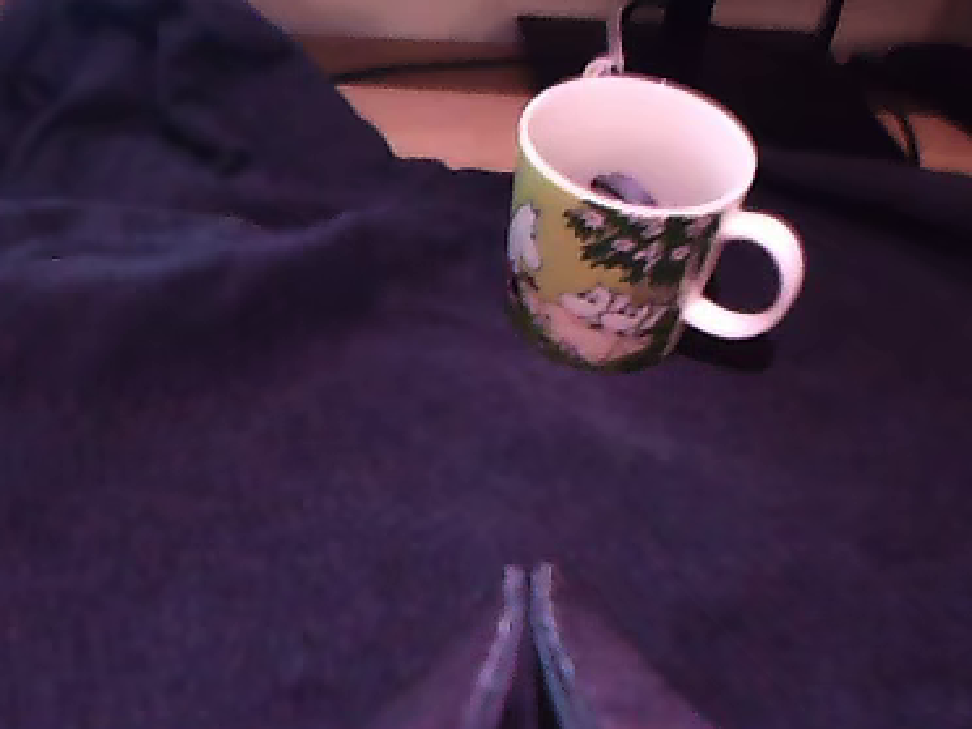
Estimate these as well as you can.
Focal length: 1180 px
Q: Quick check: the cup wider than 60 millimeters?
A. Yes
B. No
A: A. Yes
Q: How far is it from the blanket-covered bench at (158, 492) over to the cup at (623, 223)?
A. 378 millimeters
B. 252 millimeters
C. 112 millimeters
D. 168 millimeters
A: D. 168 millimeters
